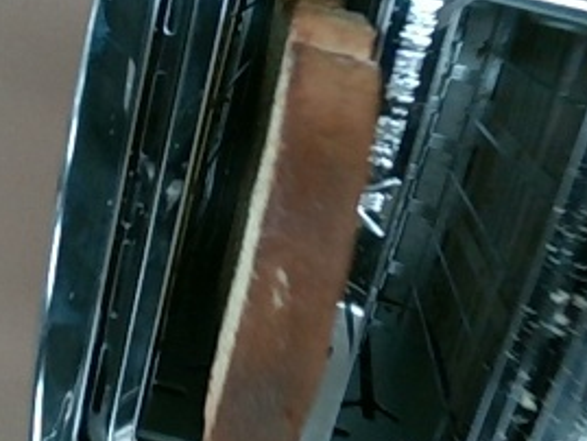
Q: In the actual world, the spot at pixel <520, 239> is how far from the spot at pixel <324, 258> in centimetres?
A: 7.6
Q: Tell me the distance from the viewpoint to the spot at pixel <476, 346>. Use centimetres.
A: 22.7
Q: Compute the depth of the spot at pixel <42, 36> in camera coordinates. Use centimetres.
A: 37.8
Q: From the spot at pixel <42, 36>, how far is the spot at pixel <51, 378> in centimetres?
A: 20.5
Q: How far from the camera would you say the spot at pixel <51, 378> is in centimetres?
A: 22.6
